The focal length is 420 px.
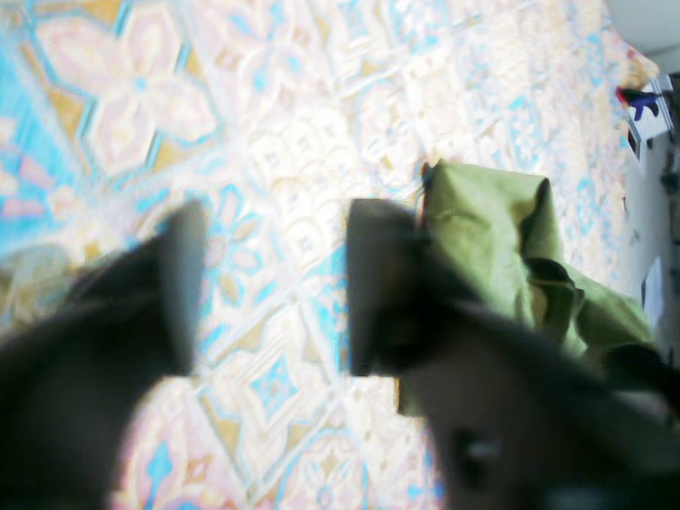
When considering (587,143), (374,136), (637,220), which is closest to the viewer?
(374,136)

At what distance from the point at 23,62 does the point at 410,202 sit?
264 millimetres

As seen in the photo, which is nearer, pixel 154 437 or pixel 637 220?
pixel 154 437

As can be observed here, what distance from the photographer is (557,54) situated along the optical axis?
60.8cm

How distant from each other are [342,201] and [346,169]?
23 mm

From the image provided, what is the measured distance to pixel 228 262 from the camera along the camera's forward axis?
220 millimetres

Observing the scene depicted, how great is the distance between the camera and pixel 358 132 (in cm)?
30.3

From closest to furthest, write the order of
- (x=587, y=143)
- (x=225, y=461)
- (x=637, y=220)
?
(x=225, y=461)
(x=587, y=143)
(x=637, y=220)

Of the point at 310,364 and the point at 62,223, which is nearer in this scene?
the point at 62,223

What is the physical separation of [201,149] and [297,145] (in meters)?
0.07

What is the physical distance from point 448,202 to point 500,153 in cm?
16.4

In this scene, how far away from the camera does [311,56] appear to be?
27.0 cm

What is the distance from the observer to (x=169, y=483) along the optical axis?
0.19 meters

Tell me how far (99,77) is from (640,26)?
96.4 cm

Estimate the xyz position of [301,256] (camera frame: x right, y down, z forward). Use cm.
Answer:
(-2.5, 0.1, 25.8)

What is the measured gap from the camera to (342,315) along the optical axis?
0.928 feet

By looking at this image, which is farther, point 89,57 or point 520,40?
point 520,40

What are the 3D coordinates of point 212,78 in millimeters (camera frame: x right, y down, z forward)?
(-68, -95, 216)

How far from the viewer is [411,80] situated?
354 mm

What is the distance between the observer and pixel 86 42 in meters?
0.17

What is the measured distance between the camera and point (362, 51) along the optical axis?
1.013 feet

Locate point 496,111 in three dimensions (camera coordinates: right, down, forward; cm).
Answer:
(16.5, -15.4, 46.9)

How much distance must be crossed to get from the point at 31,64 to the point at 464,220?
30.9 centimetres
